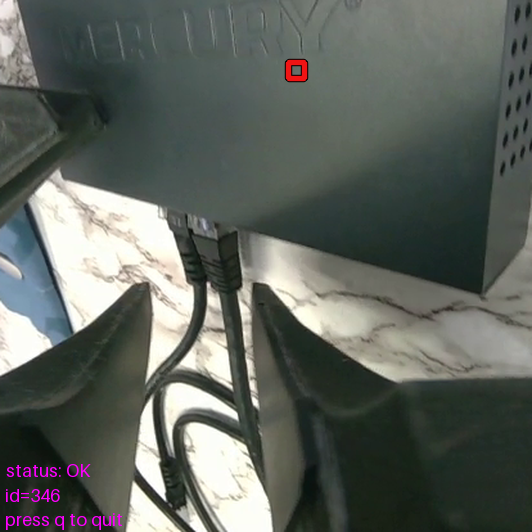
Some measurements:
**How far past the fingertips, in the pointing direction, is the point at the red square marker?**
0.9cm

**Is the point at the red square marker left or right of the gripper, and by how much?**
right: 2.1cm

